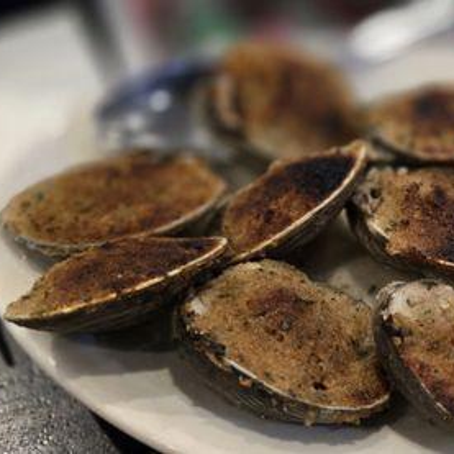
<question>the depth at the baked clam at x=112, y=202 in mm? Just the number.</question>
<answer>367</answer>
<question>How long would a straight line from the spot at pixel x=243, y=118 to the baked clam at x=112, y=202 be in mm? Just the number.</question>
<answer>74</answer>
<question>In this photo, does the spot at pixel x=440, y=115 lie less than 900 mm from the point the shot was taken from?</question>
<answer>Yes.</answer>
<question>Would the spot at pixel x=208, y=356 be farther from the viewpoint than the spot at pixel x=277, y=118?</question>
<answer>No.</answer>
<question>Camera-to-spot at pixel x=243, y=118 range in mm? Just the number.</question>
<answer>429</answer>
